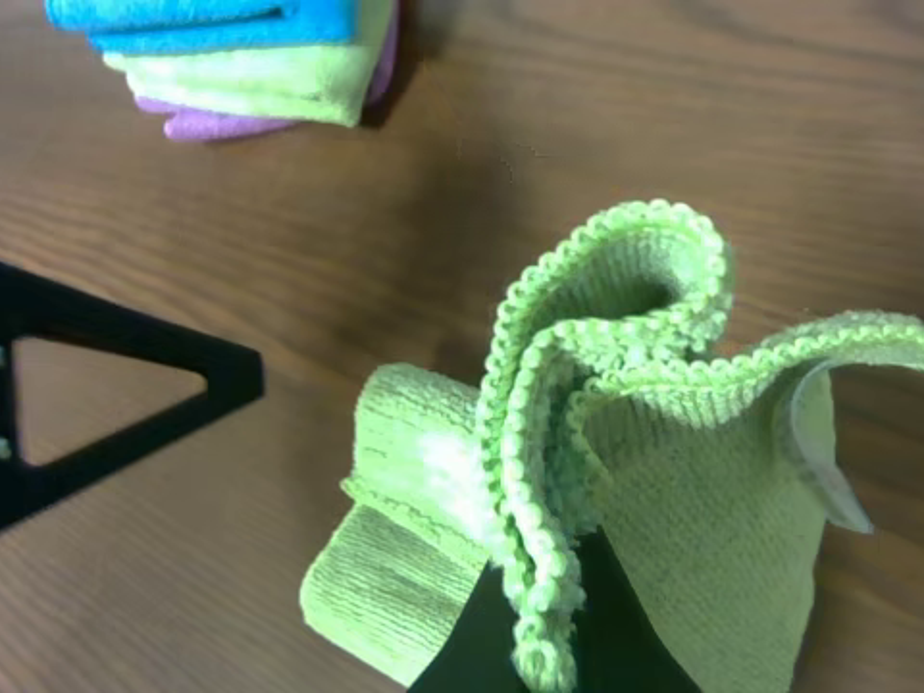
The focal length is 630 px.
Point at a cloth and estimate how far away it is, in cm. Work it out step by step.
Location: (312, 27)
Edges: (60, 26), (355, 26)
Span in pixels = 355 - 60 = 295 px
Actual span ~ 13.8 cm
Distance from the camera = focal length * actual span / span in pixels = 630 * 13.8 / 295 = 29.5 cm
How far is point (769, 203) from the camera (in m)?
0.250
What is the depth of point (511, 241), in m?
0.282
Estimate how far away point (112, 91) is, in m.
0.440
